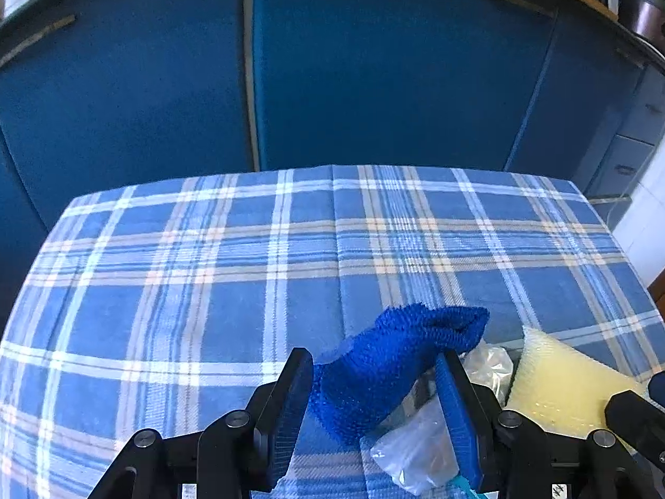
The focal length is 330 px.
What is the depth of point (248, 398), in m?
0.142
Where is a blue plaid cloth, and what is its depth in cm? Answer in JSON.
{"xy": [166, 298], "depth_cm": 17.0}
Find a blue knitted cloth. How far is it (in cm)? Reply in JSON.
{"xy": [365, 384], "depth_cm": 11.9}
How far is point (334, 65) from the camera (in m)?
0.344
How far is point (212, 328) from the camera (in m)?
0.163
